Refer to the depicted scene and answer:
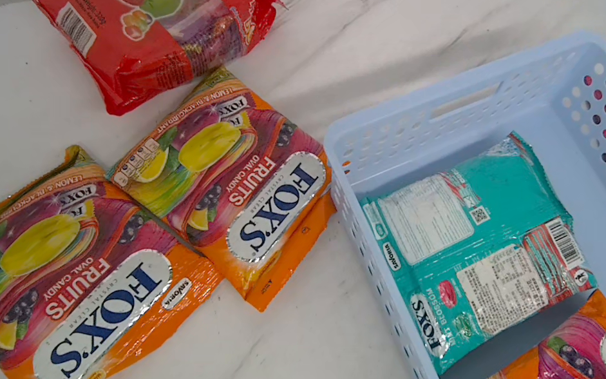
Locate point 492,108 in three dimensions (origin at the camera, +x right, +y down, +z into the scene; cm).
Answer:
(16.8, -6.7, 36.6)

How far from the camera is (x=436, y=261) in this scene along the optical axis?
312 mm

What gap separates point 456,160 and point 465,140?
0.021 metres

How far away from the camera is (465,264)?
0.308 meters

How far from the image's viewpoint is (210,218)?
328 mm

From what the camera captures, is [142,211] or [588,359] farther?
[142,211]

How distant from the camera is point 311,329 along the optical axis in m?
0.327

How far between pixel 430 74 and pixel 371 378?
0.266 metres

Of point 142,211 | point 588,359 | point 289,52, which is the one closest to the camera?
point 588,359

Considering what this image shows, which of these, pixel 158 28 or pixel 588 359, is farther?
pixel 158 28

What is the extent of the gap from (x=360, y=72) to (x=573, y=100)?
0.635ft

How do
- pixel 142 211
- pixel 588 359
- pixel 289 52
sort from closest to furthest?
1. pixel 588 359
2. pixel 142 211
3. pixel 289 52

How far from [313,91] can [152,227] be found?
0.590ft

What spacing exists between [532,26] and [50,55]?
0.476 meters

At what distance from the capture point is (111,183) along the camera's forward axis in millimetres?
345

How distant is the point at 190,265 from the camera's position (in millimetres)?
319

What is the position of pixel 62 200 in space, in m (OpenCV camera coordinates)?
(-0.173, 0.007, 0.332)

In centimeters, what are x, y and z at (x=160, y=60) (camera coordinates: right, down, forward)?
(-10.7, -9.3, 33.9)

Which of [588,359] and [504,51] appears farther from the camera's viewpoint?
[504,51]

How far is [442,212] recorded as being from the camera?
32.5cm

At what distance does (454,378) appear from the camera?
1.016ft

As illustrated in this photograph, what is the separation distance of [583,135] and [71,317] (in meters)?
0.429

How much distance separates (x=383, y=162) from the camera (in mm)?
356
